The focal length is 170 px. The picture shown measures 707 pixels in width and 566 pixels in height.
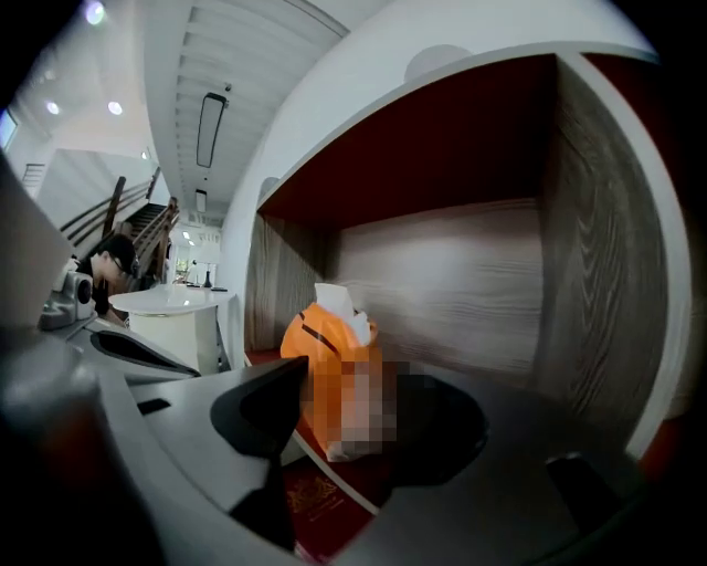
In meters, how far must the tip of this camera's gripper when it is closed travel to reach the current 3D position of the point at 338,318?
0.028

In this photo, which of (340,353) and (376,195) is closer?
(340,353)

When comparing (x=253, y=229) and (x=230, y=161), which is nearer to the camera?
(x=253, y=229)

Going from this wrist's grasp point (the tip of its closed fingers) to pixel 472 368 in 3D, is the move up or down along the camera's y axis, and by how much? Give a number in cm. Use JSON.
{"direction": "down", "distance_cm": 3.2}

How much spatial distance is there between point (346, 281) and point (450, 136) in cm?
21.8

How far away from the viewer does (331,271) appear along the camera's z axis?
284mm

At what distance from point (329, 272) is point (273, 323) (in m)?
0.123

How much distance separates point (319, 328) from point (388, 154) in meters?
0.130

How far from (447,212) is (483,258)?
0.061 metres

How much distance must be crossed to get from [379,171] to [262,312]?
0.223m

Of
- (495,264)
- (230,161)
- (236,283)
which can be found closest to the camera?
(495,264)

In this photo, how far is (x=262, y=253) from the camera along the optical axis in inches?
8.50

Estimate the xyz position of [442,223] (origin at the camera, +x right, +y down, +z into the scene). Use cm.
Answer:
(9.6, -6.1, 16.3)

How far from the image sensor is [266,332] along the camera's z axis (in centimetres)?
22.2

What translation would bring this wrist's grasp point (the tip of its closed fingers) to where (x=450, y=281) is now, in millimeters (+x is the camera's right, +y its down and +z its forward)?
(105, -52, 49)

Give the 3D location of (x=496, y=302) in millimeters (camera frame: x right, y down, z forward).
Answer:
(129, 20, 123)

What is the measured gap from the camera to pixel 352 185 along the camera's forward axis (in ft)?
0.466

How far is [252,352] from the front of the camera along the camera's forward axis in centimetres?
20.5

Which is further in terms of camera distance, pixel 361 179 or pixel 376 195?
pixel 376 195

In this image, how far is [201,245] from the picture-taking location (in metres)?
1.028

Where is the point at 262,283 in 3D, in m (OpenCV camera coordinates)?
(-0.128, 0.004, 0.217)

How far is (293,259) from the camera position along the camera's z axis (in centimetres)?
25.1

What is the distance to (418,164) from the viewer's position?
103mm

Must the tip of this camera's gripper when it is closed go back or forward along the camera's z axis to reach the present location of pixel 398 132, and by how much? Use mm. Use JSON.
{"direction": "back", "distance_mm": 29}

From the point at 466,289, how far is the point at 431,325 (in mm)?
53

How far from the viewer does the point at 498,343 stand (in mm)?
117

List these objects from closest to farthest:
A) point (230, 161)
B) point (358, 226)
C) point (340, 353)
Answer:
1. point (340, 353)
2. point (358, 226)
3. point (230, 161)
